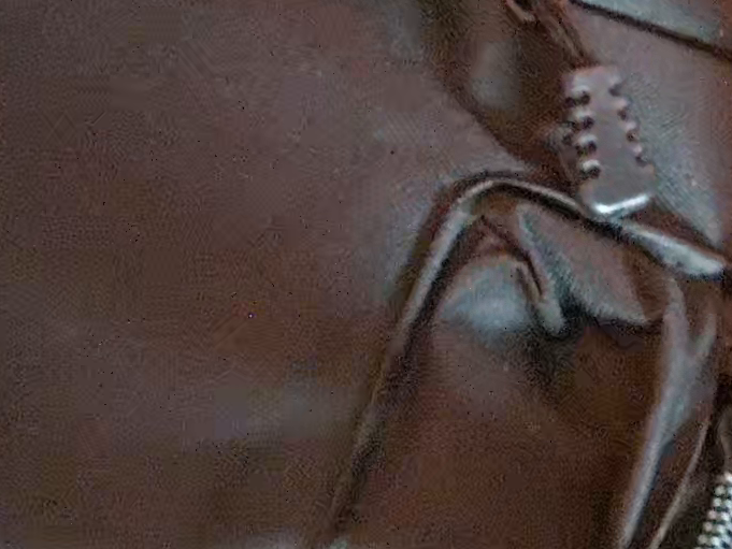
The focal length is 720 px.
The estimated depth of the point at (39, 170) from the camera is 0.139 meters.
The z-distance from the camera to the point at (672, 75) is 0.144 meters.
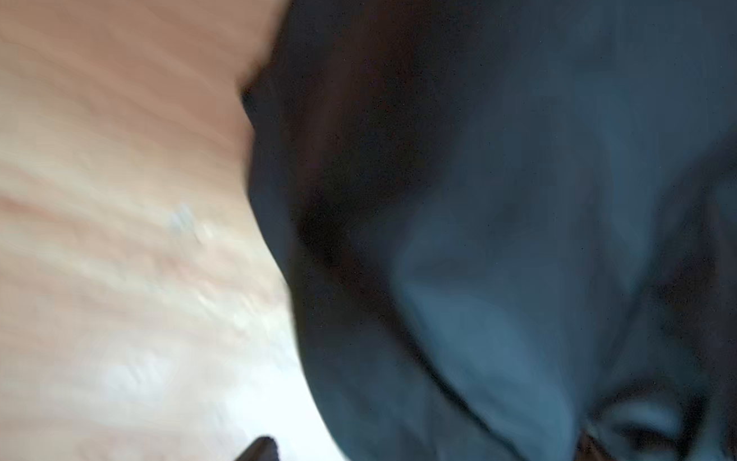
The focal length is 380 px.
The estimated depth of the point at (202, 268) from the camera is 0.173 meters.
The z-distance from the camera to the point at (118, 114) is 0.159 meters.
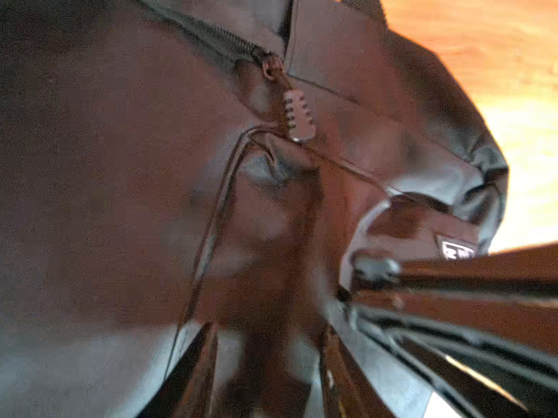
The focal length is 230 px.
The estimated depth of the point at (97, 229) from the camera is 0.094 meters.
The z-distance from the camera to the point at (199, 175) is 0.123 meters.
